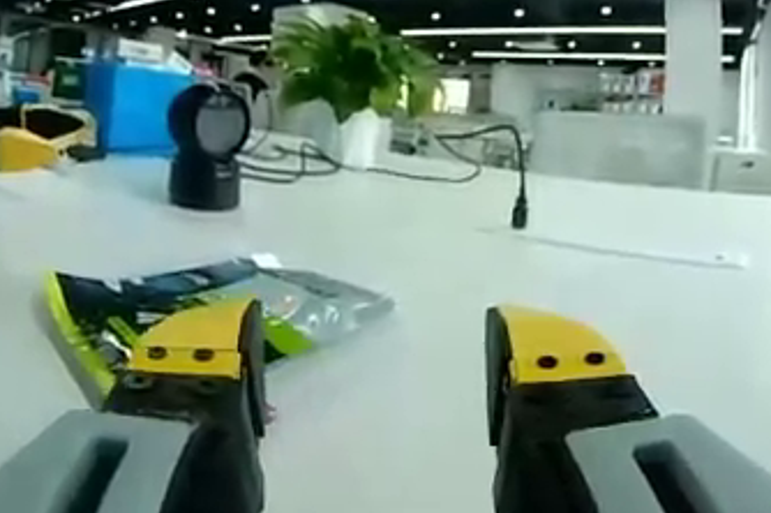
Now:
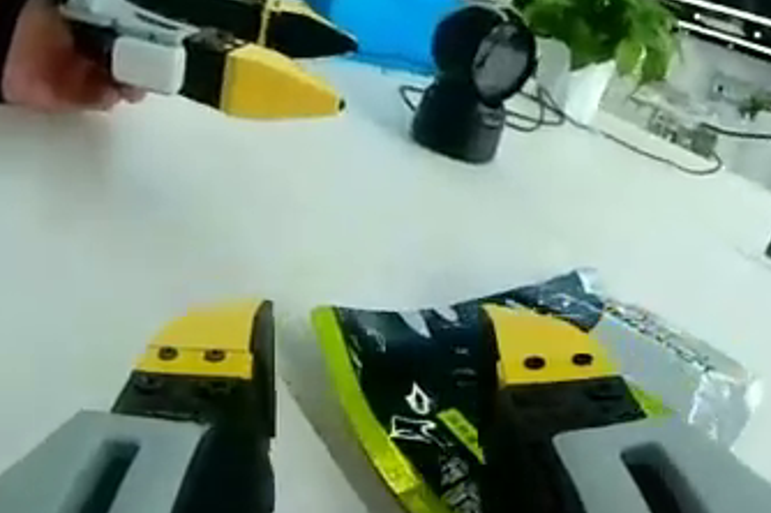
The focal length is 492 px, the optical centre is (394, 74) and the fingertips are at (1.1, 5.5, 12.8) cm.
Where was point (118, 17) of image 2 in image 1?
out of view
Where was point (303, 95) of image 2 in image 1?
[40, 152]
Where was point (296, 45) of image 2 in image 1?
[47, 129]
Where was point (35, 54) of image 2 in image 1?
out of view
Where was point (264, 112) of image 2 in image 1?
[20, 167]
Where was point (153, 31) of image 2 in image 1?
out of view
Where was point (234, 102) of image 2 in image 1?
[2, 163]
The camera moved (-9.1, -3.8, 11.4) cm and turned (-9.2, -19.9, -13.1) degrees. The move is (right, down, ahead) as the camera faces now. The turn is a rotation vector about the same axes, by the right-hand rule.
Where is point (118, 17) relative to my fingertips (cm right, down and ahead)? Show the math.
In image 1: out of view, so can't triangulate
Depth by eye ≈ 18.2 cm
Right of the camera ≈ -11.6 cm
Down from the camera ≈ -2.4 cm
Offset = (right, down, depth) − fingertips = (-11.6, -2.4, 18.2) − (1.1, 5.5, 12.8) = (-12.7, -7.9, 5.4) cm
If I closed now, would that point be between the fingertips? no
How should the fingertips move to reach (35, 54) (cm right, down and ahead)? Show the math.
In image 1: out of view, so can't triangulate
Depth by eye ≈ 20.3 cm
Right of the camera ≈ -18.5 cm
Down from the camera ≈ -1.1 cm
Offset = (right, down, depth) − fingertips = (-18.5, -1.1, 20.3) − (1.1, 5.5, 12.8) = (-19.6, -6.6, 7.5) cm
If I closed now, would that point be between the fingertips? no
